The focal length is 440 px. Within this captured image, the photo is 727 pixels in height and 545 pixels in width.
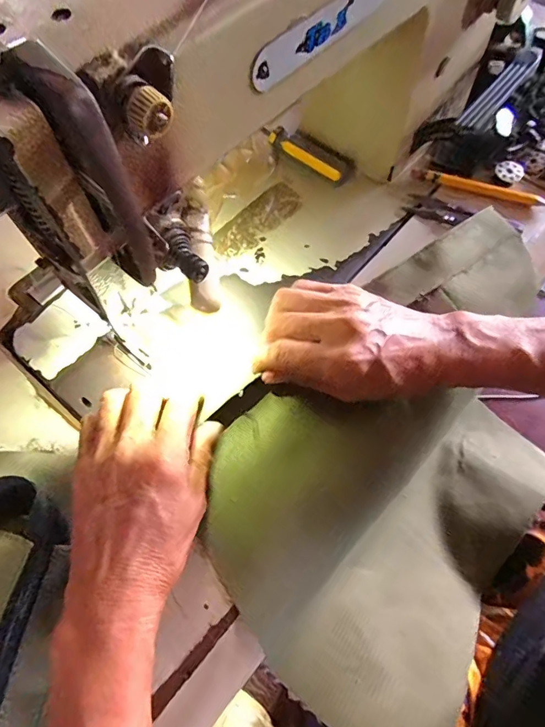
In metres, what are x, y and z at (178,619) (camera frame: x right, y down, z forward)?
(-0.058, 0.158, 0.273)

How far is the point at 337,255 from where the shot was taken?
0.387m

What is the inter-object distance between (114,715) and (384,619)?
248mm

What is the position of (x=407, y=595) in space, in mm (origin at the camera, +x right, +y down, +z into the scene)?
(121, 208, 396)

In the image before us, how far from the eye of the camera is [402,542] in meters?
0.424

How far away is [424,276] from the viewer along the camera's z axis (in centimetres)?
35.4

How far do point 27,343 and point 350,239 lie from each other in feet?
0.933

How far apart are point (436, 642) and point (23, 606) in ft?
1.067

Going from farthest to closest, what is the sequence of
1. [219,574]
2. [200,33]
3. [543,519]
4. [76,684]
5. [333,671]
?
1. [543,519]
2. [333,671]
3. [219,574]
4. [76,684]
5. [200,33]

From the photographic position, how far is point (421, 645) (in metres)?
0.373

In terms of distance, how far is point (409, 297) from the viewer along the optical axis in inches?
13.79

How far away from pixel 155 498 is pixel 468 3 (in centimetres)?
41.0

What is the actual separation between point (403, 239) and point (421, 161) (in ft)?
0.331

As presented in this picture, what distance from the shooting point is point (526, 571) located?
0.414m

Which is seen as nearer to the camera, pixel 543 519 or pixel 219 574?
pixel 219 574

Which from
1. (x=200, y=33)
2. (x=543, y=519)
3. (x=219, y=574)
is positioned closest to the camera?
(x=200, y=33)

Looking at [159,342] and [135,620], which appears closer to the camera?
[135,620]

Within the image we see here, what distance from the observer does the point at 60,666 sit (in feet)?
0.715

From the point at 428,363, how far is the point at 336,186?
21.6 cm

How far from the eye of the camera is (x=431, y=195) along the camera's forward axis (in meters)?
0.408

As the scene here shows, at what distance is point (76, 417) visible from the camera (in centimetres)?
32.6

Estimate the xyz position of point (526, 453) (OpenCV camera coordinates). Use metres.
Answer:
(0.276, 0.098, 0.480)
